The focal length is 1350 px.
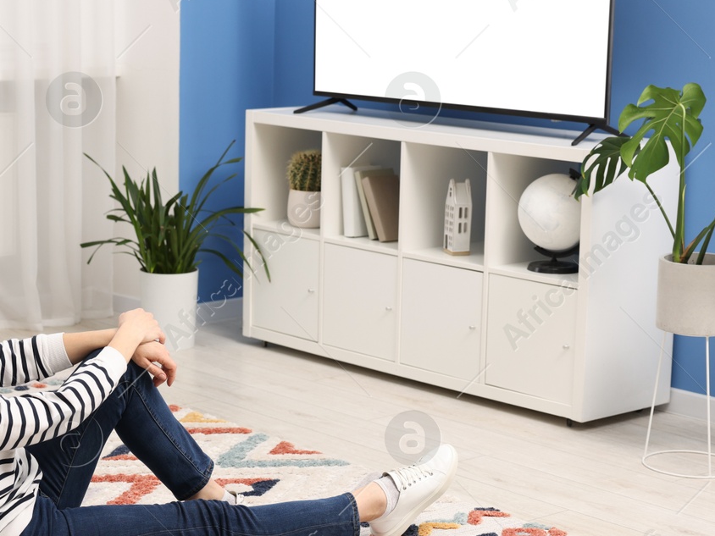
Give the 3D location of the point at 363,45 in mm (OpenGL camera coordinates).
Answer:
(20, 727, -4409)

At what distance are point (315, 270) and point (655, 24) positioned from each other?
132cm

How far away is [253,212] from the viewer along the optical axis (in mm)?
4615

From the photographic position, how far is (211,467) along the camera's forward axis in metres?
2.70

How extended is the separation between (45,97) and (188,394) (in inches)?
54.4

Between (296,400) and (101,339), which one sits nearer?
(101,339)

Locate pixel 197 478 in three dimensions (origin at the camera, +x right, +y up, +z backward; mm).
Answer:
(-318, -421, -2670)

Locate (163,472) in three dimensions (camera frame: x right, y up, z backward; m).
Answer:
(-0.38, -0.41, -2.65)

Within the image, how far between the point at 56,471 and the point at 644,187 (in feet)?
6.45

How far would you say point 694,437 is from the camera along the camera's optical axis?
377 centimetres

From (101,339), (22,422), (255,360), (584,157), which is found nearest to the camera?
(22,422)

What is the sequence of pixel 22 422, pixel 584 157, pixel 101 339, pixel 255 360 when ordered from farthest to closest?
pixel 255 360
pixel 584 157
pixel 101 339
pixel 22 422

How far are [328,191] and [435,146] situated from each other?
0.45 m

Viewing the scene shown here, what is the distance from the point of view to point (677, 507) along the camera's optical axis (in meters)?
3.22

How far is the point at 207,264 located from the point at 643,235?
1847 mm

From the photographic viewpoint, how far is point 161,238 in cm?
456

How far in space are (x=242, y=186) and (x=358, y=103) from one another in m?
0.63

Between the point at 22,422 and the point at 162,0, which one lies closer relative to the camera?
the point at 22,422

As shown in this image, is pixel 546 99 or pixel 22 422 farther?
pixel 546 99

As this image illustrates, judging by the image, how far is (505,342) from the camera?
12.9 ft

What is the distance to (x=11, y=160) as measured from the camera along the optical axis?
15.4 ft

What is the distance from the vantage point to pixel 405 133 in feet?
13.4

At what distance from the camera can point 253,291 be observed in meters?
4.66
